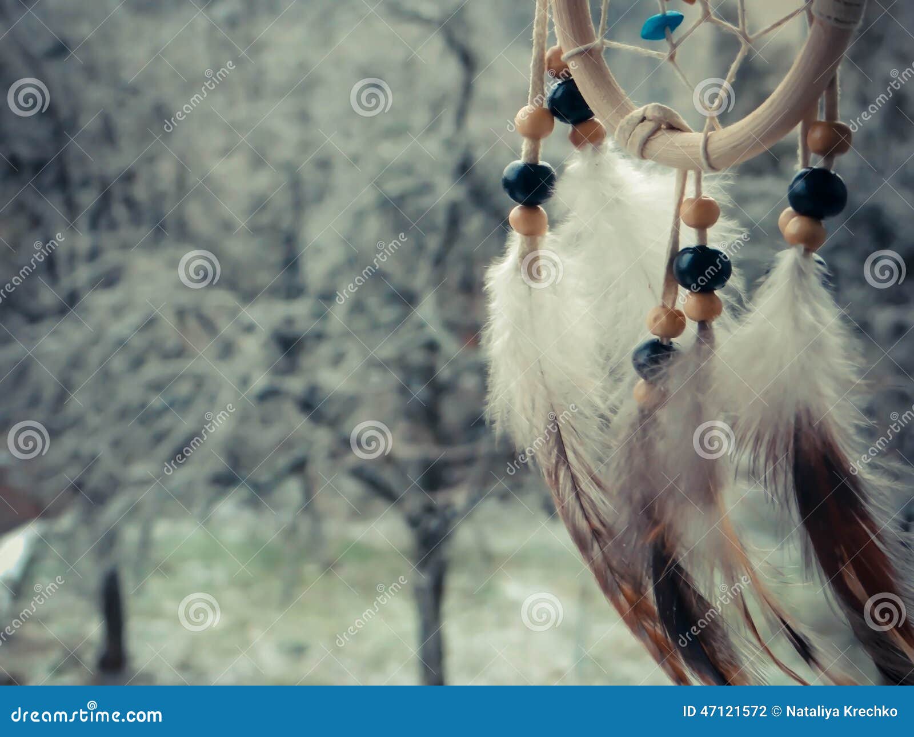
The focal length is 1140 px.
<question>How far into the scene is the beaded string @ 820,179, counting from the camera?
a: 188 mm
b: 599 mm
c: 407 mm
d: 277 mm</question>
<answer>a</answer>
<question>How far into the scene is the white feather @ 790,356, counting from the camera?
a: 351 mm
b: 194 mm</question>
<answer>b</answer>
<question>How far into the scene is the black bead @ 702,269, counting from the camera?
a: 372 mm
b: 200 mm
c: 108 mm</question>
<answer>b</answer>
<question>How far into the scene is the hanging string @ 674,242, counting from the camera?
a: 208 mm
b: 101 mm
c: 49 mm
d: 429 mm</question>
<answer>a</answer>
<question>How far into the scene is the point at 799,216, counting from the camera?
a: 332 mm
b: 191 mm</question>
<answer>b</answer>
